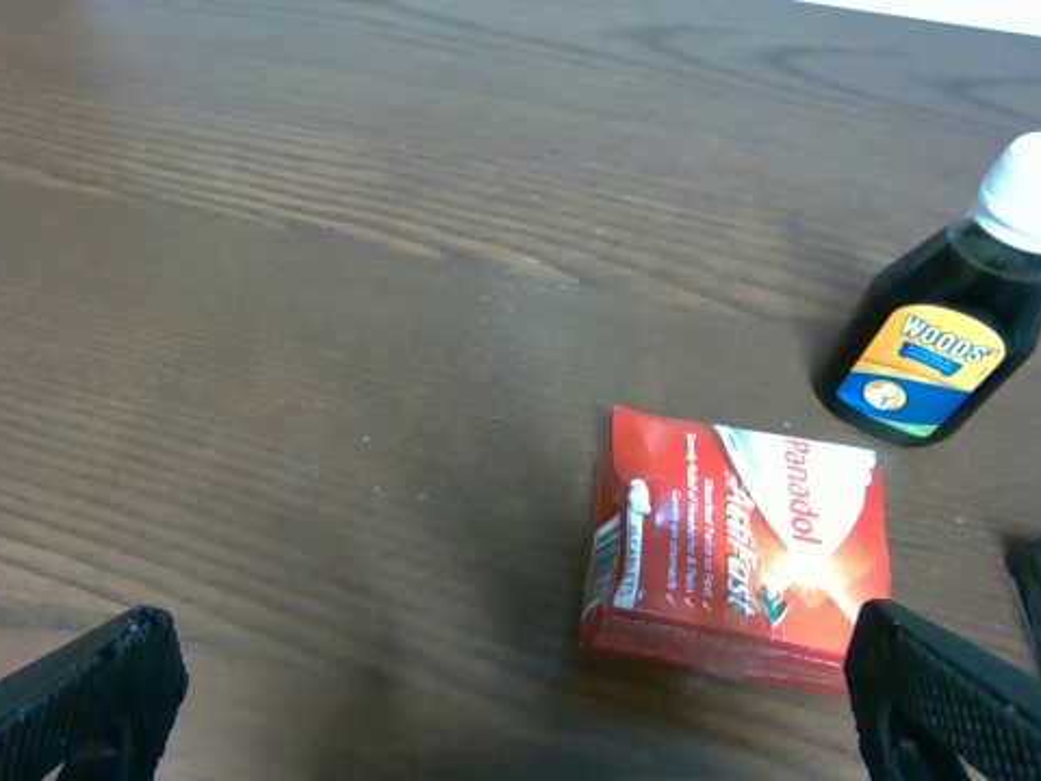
Question: narrower than 6 centimetres, the red box?
Answer: Nope.

Question: What's the distance between the bottle near 942,333 and the red box near 740,541?
Answer: 9.7 centimetres.

